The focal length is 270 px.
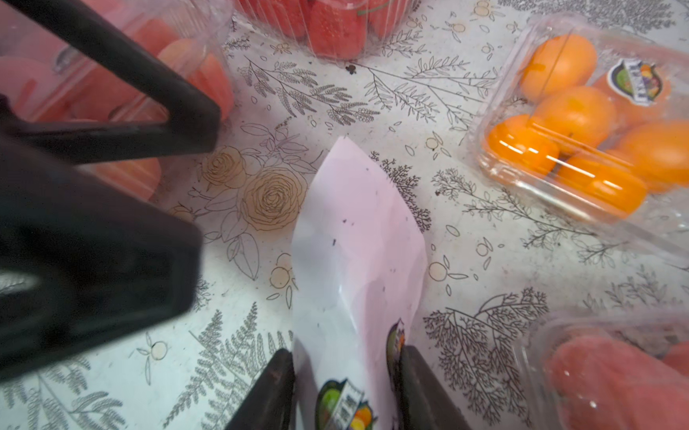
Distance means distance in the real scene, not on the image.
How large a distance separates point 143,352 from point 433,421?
5.56 inches

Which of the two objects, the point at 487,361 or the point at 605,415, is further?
the point at 487,361

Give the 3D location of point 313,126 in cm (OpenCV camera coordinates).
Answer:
(-2.0, -5.4, 17.3)

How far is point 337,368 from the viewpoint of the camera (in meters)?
0.077

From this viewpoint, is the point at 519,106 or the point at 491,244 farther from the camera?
the point at 519,106

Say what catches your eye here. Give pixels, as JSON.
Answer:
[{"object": "curled white sticker sheet", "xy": [356, 235]}]

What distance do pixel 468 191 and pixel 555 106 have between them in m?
0.054

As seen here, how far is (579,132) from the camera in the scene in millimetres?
126

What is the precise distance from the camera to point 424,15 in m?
0.202

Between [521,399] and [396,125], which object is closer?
[521,399]

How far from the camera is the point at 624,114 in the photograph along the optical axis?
120 millimetres

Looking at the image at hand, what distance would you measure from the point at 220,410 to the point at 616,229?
8.34 inches

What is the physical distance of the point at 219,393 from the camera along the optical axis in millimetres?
124

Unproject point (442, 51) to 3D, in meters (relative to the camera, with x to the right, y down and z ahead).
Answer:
(0.070, -0.108, 0.187)

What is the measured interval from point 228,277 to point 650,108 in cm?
21.1

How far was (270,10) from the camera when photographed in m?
0.184

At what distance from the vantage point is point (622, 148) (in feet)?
0.411

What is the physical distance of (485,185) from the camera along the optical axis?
150mm
